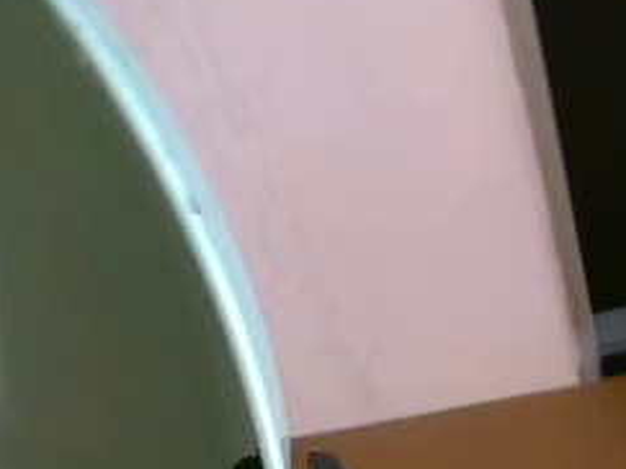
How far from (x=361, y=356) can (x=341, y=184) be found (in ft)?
0.83

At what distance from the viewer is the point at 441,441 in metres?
0.95

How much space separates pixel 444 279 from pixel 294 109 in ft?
0.82

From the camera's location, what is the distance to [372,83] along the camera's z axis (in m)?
0.61

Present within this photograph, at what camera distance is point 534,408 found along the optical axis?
37.73 inches

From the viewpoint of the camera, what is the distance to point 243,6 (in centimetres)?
55.3

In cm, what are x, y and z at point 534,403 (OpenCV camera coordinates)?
(25.0, 19.2, 96.4)

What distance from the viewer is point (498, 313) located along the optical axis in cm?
82.8

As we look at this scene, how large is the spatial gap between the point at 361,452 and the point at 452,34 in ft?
1.78

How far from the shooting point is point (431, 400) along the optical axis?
3.074ft

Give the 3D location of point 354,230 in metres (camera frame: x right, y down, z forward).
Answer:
(0.035, -0.003, 0.725)

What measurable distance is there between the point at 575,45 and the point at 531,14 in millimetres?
90

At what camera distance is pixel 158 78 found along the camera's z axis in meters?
0.59

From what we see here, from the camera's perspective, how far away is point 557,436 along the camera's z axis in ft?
3.02

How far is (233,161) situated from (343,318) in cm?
23.3

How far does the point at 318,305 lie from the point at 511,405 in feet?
1.00

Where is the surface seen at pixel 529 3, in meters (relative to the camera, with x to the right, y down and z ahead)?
(0.160, -0.171, 0.624)

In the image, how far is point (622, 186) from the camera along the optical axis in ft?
2.73
